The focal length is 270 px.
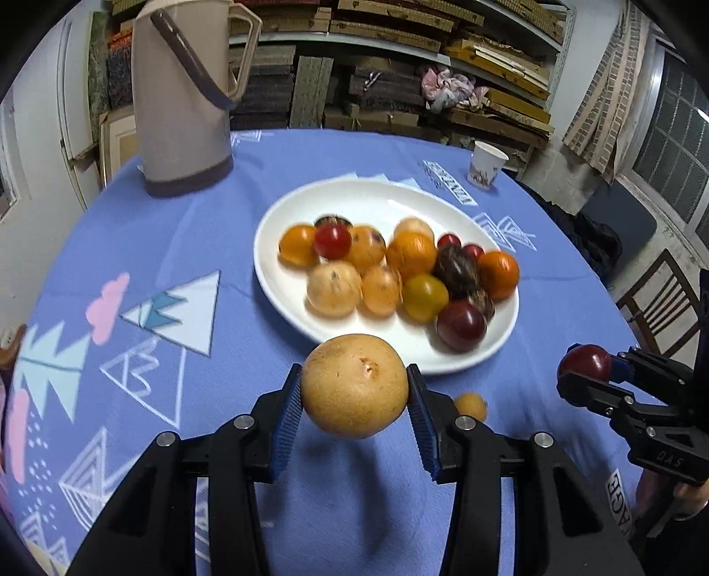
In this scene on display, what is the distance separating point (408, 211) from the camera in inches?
12.94

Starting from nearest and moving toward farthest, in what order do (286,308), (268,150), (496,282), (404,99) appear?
(286,308) < (496,282) < (268,150) < (404,99)

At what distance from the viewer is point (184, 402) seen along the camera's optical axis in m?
0.159

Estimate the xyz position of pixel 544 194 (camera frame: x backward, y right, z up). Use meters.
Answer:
(-1.349, 1.220, 0.695)

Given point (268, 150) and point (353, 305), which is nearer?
point (353, 305)

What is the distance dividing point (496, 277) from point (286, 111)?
1307 mm

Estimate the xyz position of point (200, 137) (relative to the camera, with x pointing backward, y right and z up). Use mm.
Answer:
(-280, -212, 226)

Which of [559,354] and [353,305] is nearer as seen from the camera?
[353,305]

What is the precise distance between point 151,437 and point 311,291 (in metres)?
0.166

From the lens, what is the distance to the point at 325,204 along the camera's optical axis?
0.982 ft

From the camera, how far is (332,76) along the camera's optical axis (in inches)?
47.43

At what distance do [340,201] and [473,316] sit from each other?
20.6 centimetres

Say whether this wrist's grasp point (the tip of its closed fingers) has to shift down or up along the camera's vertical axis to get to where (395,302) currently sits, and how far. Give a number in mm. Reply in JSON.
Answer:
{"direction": "up", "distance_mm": 35}

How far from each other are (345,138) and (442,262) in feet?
1.484

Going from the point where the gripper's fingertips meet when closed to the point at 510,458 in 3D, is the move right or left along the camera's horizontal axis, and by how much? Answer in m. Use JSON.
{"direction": "right", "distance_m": 0.048}

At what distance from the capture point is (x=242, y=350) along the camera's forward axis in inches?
7.70

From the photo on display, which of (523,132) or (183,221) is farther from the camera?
(523,132)

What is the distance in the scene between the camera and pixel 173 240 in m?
0.259

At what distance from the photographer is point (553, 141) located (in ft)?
3.730

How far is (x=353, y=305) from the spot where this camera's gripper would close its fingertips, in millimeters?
83

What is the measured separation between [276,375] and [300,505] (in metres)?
0.094

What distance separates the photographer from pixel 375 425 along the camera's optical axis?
0.097m

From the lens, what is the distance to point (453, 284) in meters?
0.212

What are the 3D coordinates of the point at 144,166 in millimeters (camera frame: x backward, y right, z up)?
(-284, -322, 207)

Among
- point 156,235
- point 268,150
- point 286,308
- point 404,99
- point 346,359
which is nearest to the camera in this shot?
point 346,359

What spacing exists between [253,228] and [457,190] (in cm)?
35.2

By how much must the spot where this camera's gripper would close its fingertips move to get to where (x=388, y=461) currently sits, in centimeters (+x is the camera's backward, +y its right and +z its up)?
(-3.0, 2.3, -7.2)
